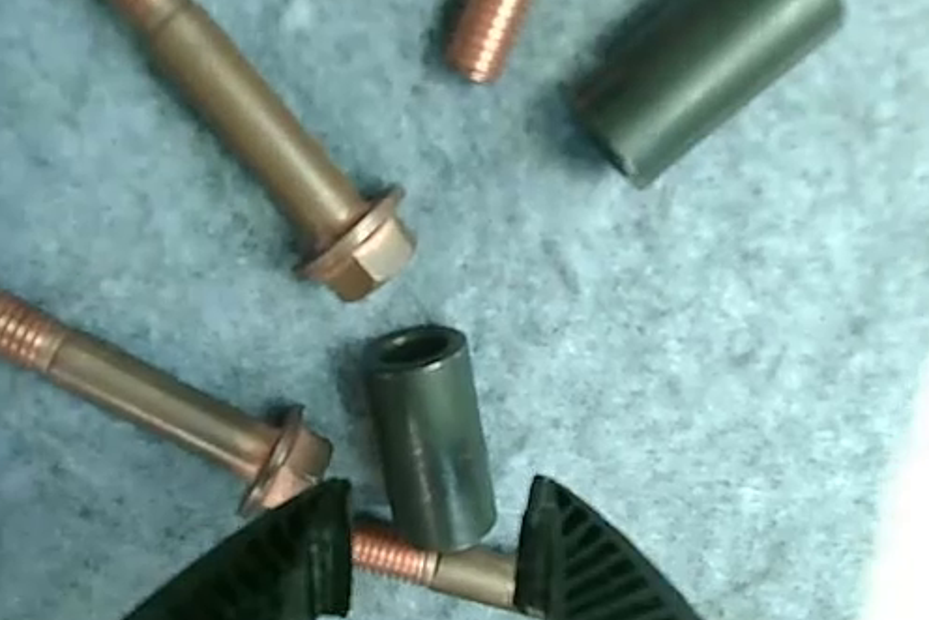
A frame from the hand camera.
Question: What would you say the width of the black sleeve at (427, 433) is? In inches, please.
Answer: 0.7

Question: Quick check: how far is the bolt shank at (435, 560) from the black sleeve at (427, 433)? In inches, please.
Answer: 1.3

Question: Let me know the depth of the bolt shank at (435, 560). In inches, please.
Answer: 6.0

Question: How long is the black sleeve at (427, 433) physically? In inches, please.
Answer: 1.5

